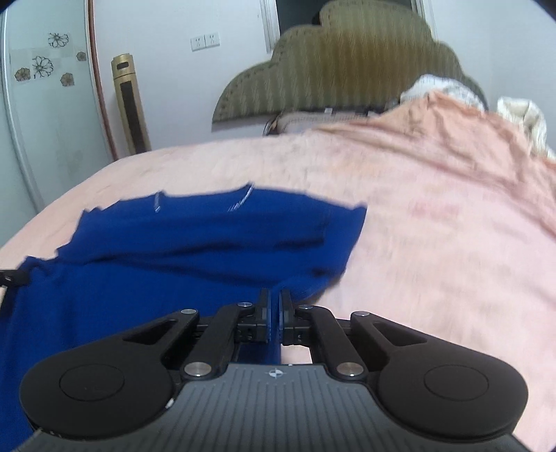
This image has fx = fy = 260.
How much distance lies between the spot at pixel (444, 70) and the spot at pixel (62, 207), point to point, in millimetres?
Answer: 2223
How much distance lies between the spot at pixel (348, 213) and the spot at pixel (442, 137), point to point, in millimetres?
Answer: 465
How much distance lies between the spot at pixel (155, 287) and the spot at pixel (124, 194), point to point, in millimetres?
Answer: 364
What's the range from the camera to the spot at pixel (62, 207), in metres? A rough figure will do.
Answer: 0.52
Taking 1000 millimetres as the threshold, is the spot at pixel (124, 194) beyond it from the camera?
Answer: No.
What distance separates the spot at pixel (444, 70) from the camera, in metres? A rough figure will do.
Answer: 1.28
